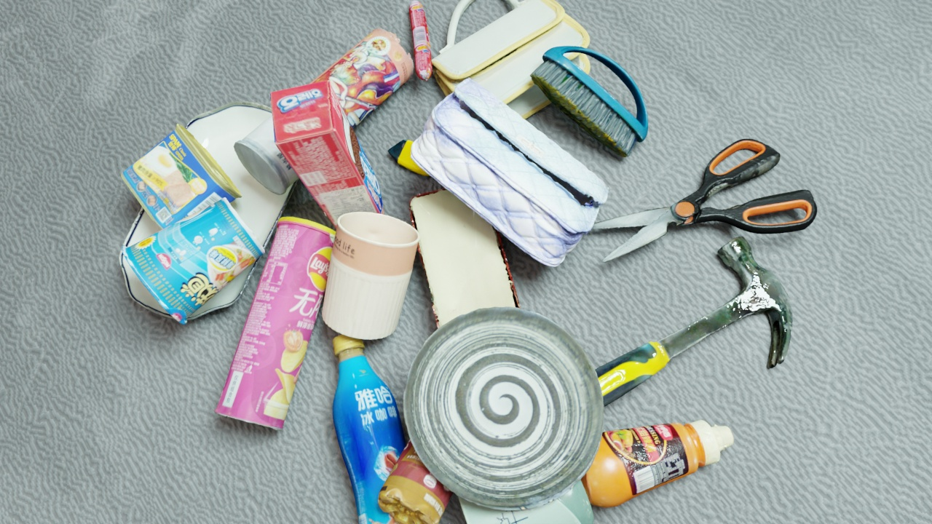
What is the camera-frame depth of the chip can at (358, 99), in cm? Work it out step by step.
Opposite edges: (250, 175), (404, 49)
Actual size parallel to the image plane ≈ 21.9 cm
Size in the image = √((404 - 250)² + (175 - 49)²) = 199 px
Focal length ≈ 670 px
Distance = focal length × actual size / size in the image = 670 × 21.9 / 199 = 73.7 cm
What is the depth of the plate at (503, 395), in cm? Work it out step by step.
Opposite edges: (503, 307), (503, 509)
Actual size parallel to the image plane ≈ 18.0 cm
Size in the image = 509 - 307 = 202 px
Distance = focal length × actual size / size in the image = 670 × 18.0 / 202 = 59.7 cm
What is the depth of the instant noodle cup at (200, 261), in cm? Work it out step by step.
Opposite edges: (146, 289), (240, 218)
Actual size parallel to the image plane ≈ 12.0 cm
Size in the image = √((240 - 146)² + (289 - 218)²) = 118 px
Distance = focal length × actual size / size in the image = 670 × 12.0 / 118 = 68.1 cm
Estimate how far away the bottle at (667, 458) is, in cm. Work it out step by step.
Opposite edges: (584, 488), (727, 426)
Actual size parallel to the image plane ≈ 14.5 cm
Size in the image = √((727 - 584)² + (488 - 426)²) = 156 px
Distance = focal length × actual size / size in the image = 670 × 14.5 / 156 = 62.3 cm
